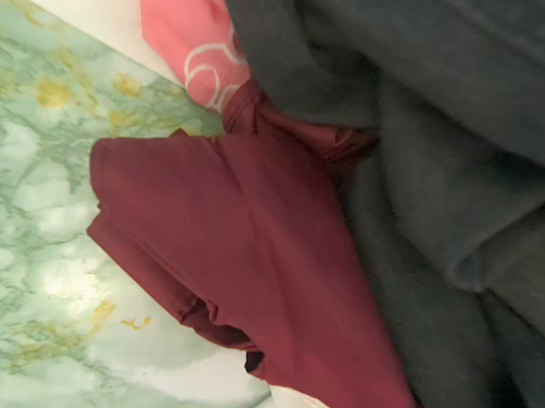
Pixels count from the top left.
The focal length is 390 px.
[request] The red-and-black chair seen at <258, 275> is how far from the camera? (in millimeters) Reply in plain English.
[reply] This image doesn't seem to have a red-and-black chair in it.
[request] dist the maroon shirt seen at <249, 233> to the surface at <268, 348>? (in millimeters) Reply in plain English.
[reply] Measured in 3D, the distance from the maroon shirt seen at <249, 233> to the surface at <268, 348> is 40 millimetres.
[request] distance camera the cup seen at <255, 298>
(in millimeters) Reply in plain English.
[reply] The camera can't see the cup from here.
